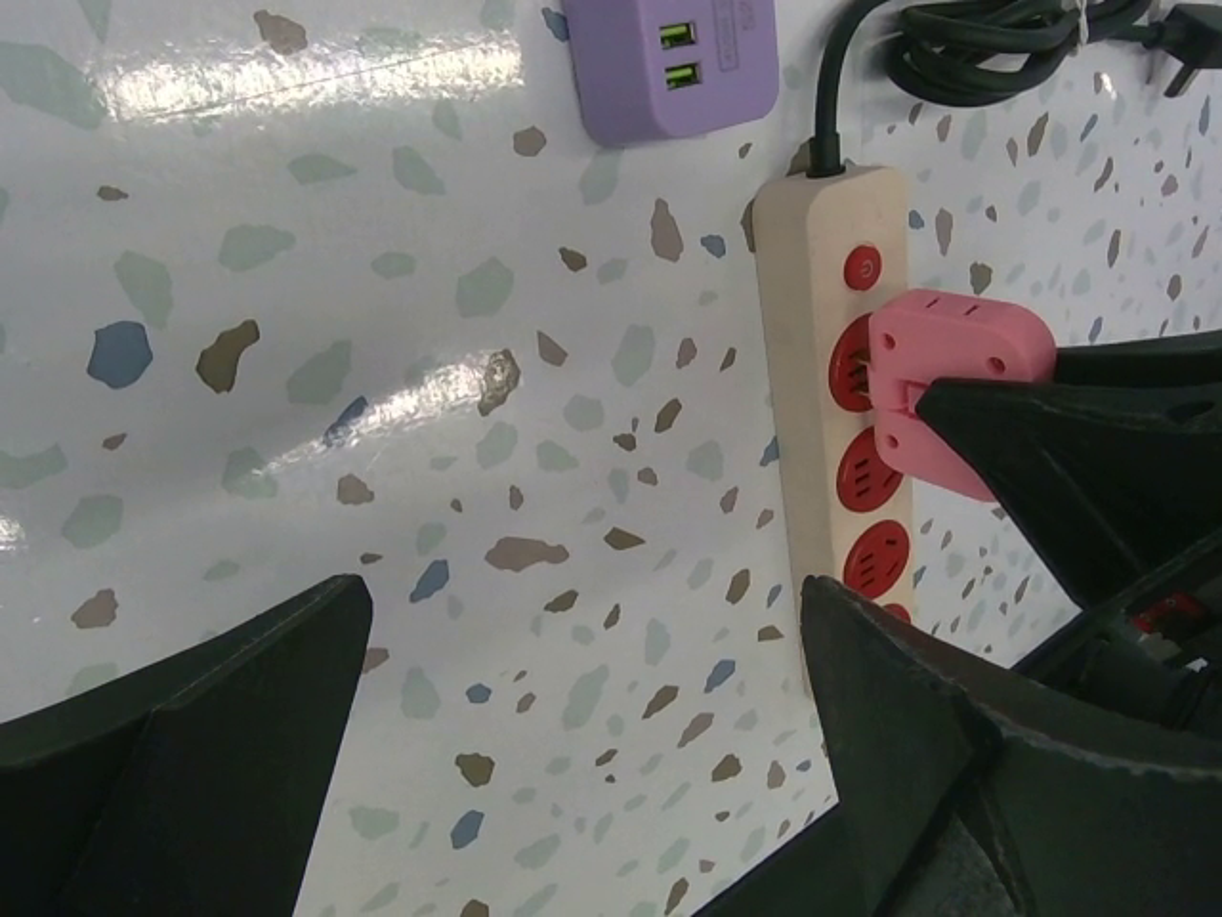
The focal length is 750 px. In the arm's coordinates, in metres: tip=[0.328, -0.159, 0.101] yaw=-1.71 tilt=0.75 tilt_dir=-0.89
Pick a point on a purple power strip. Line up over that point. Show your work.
Purple power strip: at (669, 67)
Where the gripper would land: (428, 465)
Error right in the picture: about 0.060 m
Error up in the picture: about 0.107 m
Picture right, in the arm's axes = (cos(yaw), sin(yaw)) = (cos(-1.71), sin(-1.71)) = (-0.139, -0.990)
Picture up, in the arm's axes = (-sin(yaw), cos(yaw)) = (0.990, -0.139)
Move = error right * picture right + error up * picture up = 0.060 * (-0.139, -0.990) + 0.107 * (0.990, -0.139) = (0.098, -0.074) m
New position = tip + move = (0.328, -0.159) + (0.098, -0.074) = (0.426, -0.233) m
Distance to move = sqrt(0.098^2 + (-0.074)^2) = 0.123 m
Lined up before the move (within 0.02 m)? 0.123 >= 0.02, so no
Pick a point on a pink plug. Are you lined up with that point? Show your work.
Pink plug: at (930, 335)
Where the gripper would land: (428, 465)
Error right in the picture: about 0.140 m
Error up in the picture: about 0.037 m
Picture right, in the arm's axes = (cos(yaw), sin(yaw)) = (cos(-1.71), sin(-1.71)) = (-0.139, -0.990)
Picture up, in the arm's axes = (-sin(yaw), cos(yaw)) = (0.990, -0.139)
Move = error right * picture right + error up * picture up = 0.140 * (-0.139, -0.990) + 0.037 * (0.990, -0.139) = (0.017, -0.144) m
New position = tip + move = (0.328, -0.159) + (0.017, -0.144) = (0.345, -0.303) m
Distance to move = sqrt(0.017^2 + (-0.144)^2) = 0.145 m
Lined up (within 0.02 m)? 0.145 >= 0.02, so no
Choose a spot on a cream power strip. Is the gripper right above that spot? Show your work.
Cream power strip: at (829, 234)
Where the gripper would land: (428, 465)
Error right in the picture: about 0.132 m
Error up in the picture: about 0.066 m
Picture right, in the arm's axes = (cos(yaw), sin(yaw)) = (cos(-1.71), sin(-1.71)) = (-0.139, -0.990)
Picture up, in the arm's axes = (-sin(yaw), cos(yaw)) = (0.990, -0.139)
Move = error right * picture right + error up * picture up = 0.132 * (-0.139, -0.990) + 0.066 * (0.990, -0.139) = (0.047, -0.140) m
New position = tip + move = (0.328, -0.159) + (0.047, -0.140) = (0.375, -0.299) m
Distance to move = sqrt(0.047^2 + (-0.140)^2) = 0.148 m
Lined up (within 0.02 m)? 0.148 >= 0.02, so no
